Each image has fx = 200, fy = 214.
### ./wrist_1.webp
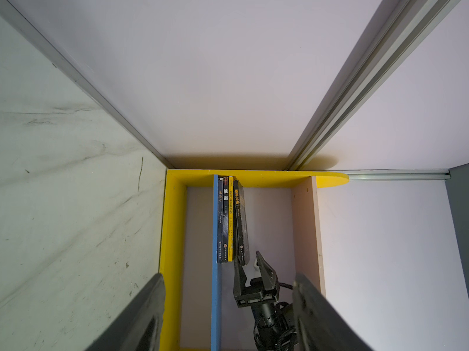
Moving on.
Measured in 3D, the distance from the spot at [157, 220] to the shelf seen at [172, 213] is 87 mm.
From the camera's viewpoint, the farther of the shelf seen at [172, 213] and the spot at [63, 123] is the shelf seen at [172, 213].
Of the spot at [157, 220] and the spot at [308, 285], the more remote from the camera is the spot at [157, 220].
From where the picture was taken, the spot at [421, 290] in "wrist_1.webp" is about 668 mm away.
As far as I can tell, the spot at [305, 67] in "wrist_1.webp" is 276 mm from the camera.
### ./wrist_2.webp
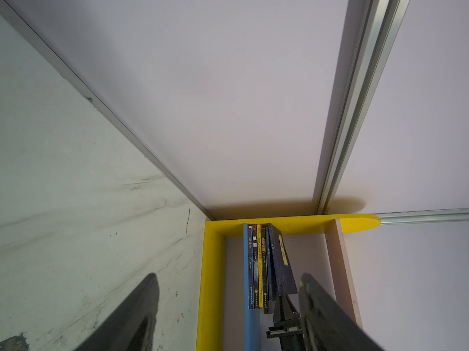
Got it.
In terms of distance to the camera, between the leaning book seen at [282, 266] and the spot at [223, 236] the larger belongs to the spot at [223, 236].
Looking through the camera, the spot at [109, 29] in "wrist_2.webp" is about 243 mm away.
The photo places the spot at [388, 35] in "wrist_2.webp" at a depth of 214 mm.
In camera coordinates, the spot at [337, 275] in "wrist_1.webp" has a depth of 676 mm.
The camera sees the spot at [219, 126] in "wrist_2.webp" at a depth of 379 mm.
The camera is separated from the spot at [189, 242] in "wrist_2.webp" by 546 mm.
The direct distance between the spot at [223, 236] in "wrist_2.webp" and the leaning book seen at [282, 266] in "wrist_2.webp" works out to 288 mm.
